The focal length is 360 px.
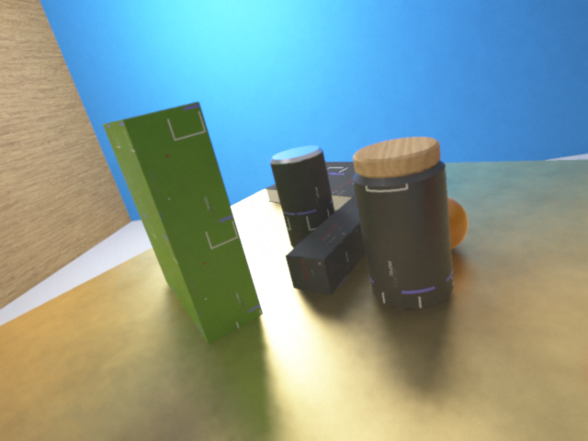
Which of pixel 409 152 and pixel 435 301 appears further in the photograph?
pixel 435 301

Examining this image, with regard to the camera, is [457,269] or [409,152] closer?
[409,152]

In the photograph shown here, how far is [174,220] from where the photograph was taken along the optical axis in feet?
0.951

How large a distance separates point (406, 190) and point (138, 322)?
312 millimetres

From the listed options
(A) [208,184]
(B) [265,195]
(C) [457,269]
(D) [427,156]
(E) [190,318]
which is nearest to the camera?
(D) [427,156]

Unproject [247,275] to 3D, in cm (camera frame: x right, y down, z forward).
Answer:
(-4.3, 5.1, 33.5)

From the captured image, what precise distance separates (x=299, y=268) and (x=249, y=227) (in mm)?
235

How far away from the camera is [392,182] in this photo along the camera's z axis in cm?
26.8

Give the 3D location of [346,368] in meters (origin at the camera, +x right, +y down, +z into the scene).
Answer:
(0.039, 0.110, 0.268)

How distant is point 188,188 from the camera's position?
291 mm

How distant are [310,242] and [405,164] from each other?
0.153 m

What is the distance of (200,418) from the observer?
0.255 m

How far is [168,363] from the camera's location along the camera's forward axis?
31.8 cm

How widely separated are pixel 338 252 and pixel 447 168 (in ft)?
1.230

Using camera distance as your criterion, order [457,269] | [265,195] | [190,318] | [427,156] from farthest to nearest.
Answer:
1. [265,195]
2. [190,318]
3. [457,269]
4. [427,156]

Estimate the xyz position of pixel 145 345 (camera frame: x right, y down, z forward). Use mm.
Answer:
(-143, 121, 350)

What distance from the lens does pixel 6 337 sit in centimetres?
42.6

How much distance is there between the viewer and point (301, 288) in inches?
14.88

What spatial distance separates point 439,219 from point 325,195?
17.4 centimetres

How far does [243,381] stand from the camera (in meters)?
0.279

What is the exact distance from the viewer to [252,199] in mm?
728

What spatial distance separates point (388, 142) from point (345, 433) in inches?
8.72

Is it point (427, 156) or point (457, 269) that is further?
point (457, 269)
